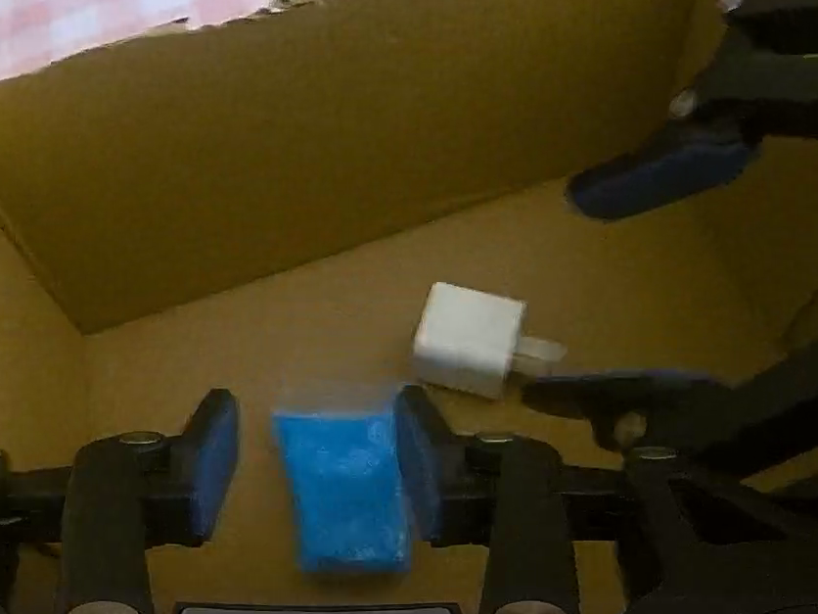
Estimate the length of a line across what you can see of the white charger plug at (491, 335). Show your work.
Actual span ≈ 3.1 cm
Endpoints: (478, 394), (501, 297)
Span in the image = √((501 − 478)² + (394 − 297)²) = 100 px
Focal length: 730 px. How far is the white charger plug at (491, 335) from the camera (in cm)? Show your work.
Distance from the camera = focal length × actual span / span in the image = 730 × 3.1 / 100 = 22.6 cm
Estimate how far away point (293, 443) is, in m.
0.206
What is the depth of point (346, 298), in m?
0.253
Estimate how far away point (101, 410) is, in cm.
23.7
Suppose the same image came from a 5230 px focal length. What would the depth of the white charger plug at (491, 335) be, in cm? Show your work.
Distance from the camera = focal length × actual span / span in the image = 5230 × 3.1 / 100 = 162.1 cm
